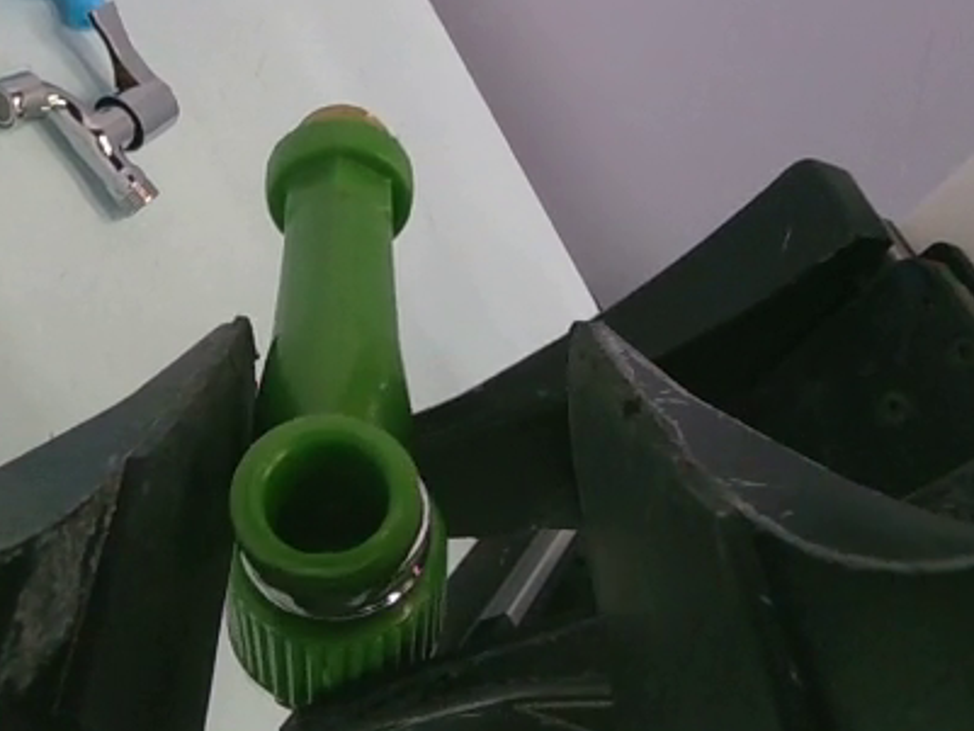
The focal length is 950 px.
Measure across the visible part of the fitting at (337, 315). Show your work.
True size: about 9.7 cm
Edge pixels: (337, 108), (337, 683)
Size in pixels = 683 - 108 = 575 px
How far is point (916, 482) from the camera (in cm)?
14.3
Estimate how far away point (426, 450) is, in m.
0.174
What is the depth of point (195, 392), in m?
0.115
